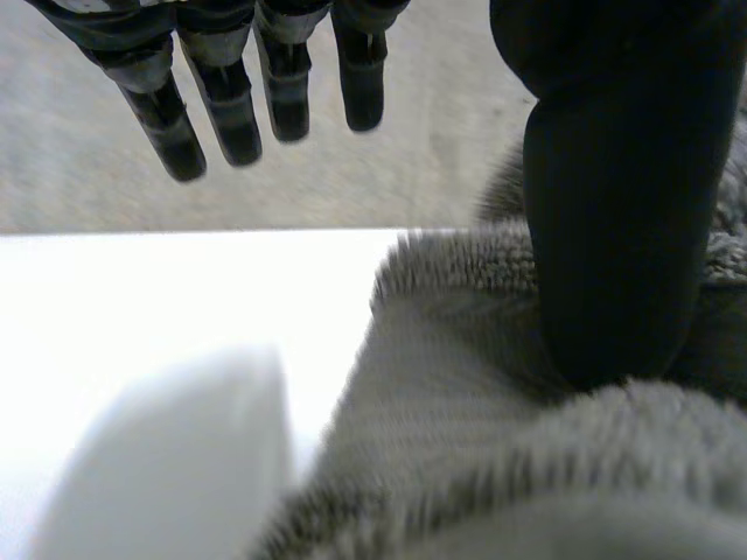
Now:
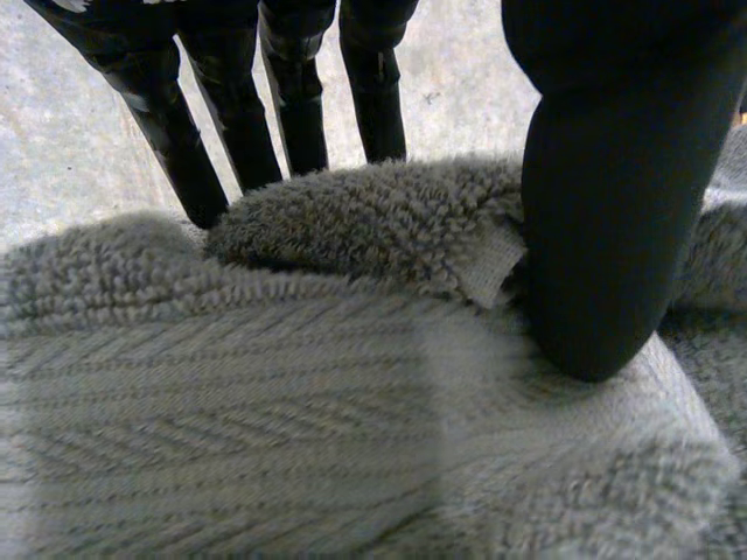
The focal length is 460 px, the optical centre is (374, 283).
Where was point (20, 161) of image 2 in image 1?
[330, 147]
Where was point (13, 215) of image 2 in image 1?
[310, 189]
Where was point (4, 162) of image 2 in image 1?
[319, 146]
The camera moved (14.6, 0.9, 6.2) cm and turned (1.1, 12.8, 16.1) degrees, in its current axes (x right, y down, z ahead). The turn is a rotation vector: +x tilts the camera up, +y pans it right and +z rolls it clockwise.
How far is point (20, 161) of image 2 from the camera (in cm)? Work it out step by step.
In image 1: (330, 147)
Lens distortion: small
Corrected for the turn = (330, 147) rotated by (-1.1, -12.8, -16.1) degrees = (186, 182)
Parallax in x = 186 - 20 = 166 px
Pixels from centre = 186 - 374 = -188 px
Depth = (focal length * move right - pixels from centre * move ahead) / parallax = (460 * 14.6 - (-188) * 6.2) / 166 = (6716 - (-1165.6)) / 166 = 7881.6 / 166 = 47.5 cm
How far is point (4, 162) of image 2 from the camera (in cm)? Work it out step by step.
In image 1: (319, 146)
Lens distortion: small
Corrected for the turn = (319, 146) rotated by (-1.1, -12.8, -16.1) degrees = (174, 184)
Parallax in x = 174 - 4 = 170 px
Pixels from centre = 174 - 374 = -200 px
Depth = (focal length * move right - pixels from centre * move ahead) / parallax = (460 * 14.6 - (-200) * 6.2) / 170 = (6716 - (-1240)) / 170 = 7956 / 170 = 46.8 cm
